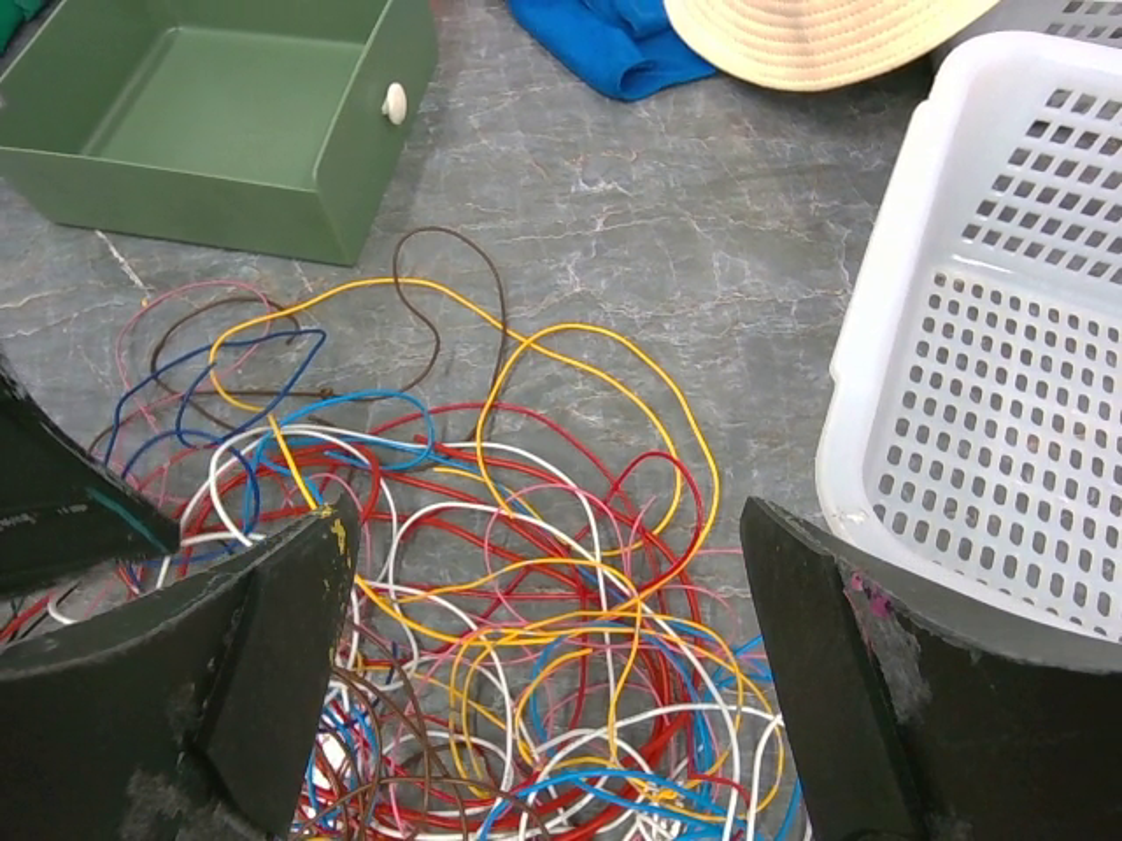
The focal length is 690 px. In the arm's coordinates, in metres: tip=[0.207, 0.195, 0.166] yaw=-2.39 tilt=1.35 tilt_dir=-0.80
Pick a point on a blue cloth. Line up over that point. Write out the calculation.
Blue cloth: pixel (621, 44)
Going straight down, the gripper lands at: (567, 637)
Gap right in the image ≈ 0.038 m
Gap up in the image ≈ 0.359 m
Image right, in the arm's axes = (cos(yaw), sin(yaw)) = (cos(-2.39), sin(-2.39)) = (-0.731, -0.683)
Image up, in the arm's axes = (-sin(yaw), cos(yaw)) = (0.683, -0.731)
Move = gap right * image right + gap up * image up = 0.038 * (-0.731, -0.683) + 0.359 * (0.683, -0.731) = (0.217, -0.288) m
Target = tip + move = (0.207, 0.195) + (0.217, -0.288) = (0.424, -0.093) m
Length of the move = sqrt(0.217^2 + (-0.288)^2) = 0.361 m
Lined up to begin with (within 0.02 m)? 0.361 >= 0.02, so no
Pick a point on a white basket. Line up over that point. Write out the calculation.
White basket: pixel (972, 445)
Going straight down, the gripper lands at: (567, 637)
Gap right in the image ≈ 0.189 m
Gap up in the image ≈ 0.085 m
Image right, in the arm's axes = (cos(yaw), sin(yaw)) = (cos(-2.39), sin(-2.39)) = (-0.731, -0.683)
Image up, in the arm's axes = (-sin(yaw), cos(yaw)) = (0.683, -0.731)
Move = gap right * image right + gap up * image up = 0.189 * (-0.731, -0.683) + 0.085 * (0.683, -0.731) = (-0.080, -0.191) m
Target = tip + move = (0.207, 0.195) + (-0.080, -0.191) = (0.127, 0.004) m
Length of the move = sqrt((-0.080)^2 + (-0.191)^2) = 0.207 m
Lined up to begin with (within 0.02 m)? 0.207 >= 0.02, so no
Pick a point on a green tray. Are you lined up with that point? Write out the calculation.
Green tray: pixel (223, 123)
Going straight down, the gripper lands at: (567, 637)
Gap right in the image ≈ -0.212 m
Gap up in the image ≈ 0.312 m
Image right, in the arm's axes = (cos(yaw), sin(yaw)) = (cos(-2.39), sin(-2.39)) = (-0.731, -0.683)
Image up, in the arm's axes = (-sin(yaw), cos(yaw)) = (0.683, -0.731)
Move = gap right * image right + gap up * image up = -0.212 * (-0.731, -0.683) + 0.312 * (0.683, -0.731) = (0.368, -0.083) m
Target = tip + move = (0.207, 0.195) + (0.368, -0.083) = (0.575, 0.112) m
Length of the move = sqrt(0.368^2 + (-0.083)^2) = 0.377 m
Lined up (within 0.02 m)? 0.377 >= 0.02, so no
